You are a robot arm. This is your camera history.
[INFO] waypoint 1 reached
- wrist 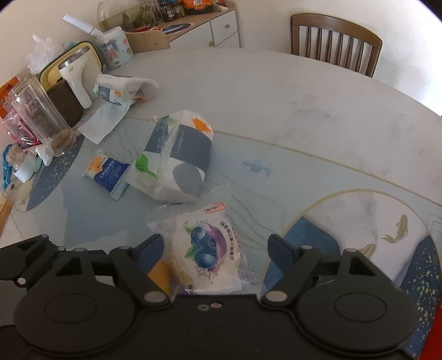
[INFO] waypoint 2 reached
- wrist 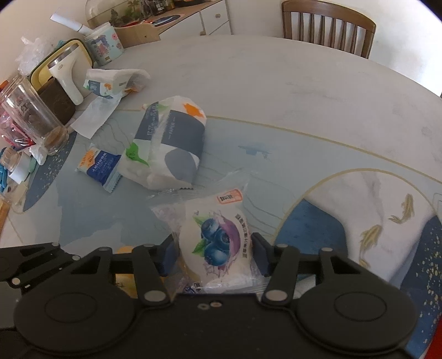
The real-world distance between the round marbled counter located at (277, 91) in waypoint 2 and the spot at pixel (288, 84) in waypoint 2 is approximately 3.0 centimetres.
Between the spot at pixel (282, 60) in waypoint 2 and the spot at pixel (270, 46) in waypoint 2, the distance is 7.4 centimetres.
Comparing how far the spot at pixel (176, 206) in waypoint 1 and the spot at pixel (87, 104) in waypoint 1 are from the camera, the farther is the spot at pixel (87, 104) in waypoint 1.
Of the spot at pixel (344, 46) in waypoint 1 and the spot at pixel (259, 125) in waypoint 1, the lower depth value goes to the spot at pixel (259, 125) in waypoint 1.
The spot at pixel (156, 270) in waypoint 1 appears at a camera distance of 15.4 centimetres.
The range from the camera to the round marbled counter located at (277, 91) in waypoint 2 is 26.9 centimetres.
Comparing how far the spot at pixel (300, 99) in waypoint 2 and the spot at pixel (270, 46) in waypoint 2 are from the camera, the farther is the spot at pixel (270, 46) in waypoint 2.
